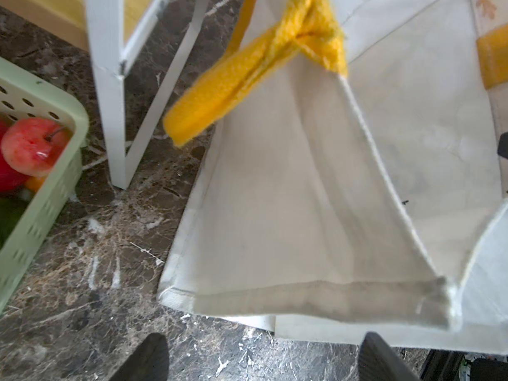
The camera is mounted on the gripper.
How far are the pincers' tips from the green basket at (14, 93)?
20 cm

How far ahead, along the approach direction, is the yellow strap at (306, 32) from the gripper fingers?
4 cm

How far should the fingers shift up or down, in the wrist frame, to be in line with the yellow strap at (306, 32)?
9 cm up

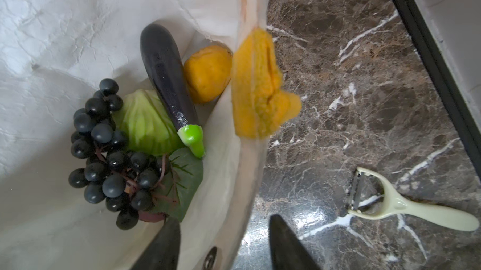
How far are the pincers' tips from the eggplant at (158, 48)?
19 cm

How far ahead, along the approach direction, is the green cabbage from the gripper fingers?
12 cm

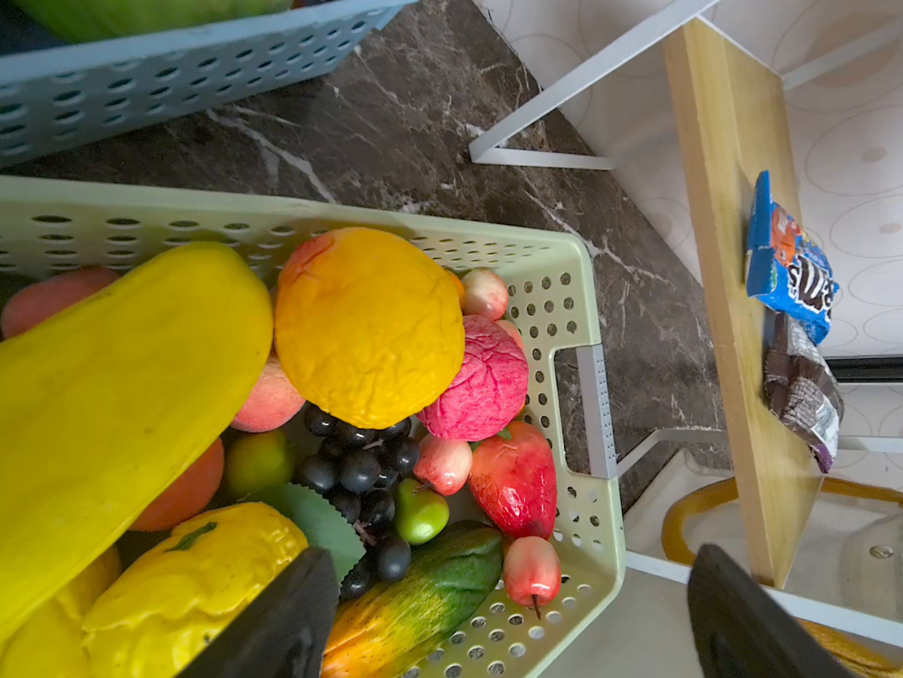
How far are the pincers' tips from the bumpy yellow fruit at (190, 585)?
10 cm

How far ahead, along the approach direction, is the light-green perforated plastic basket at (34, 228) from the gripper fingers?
6 cm

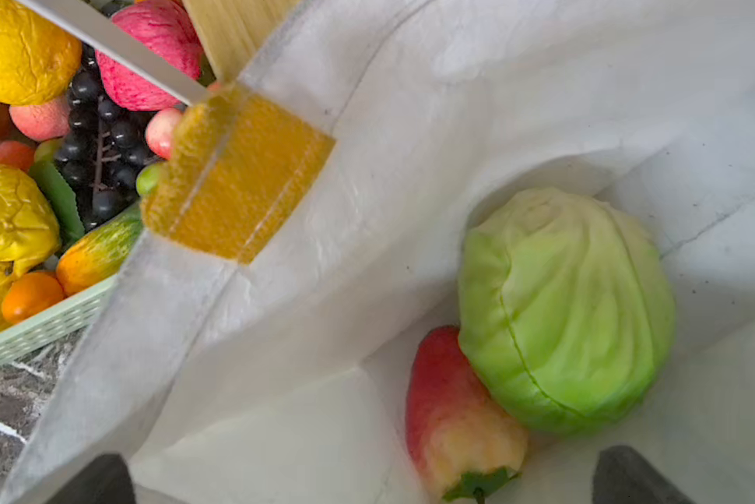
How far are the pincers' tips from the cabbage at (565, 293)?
13 cm

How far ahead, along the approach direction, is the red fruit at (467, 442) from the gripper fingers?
10 cm

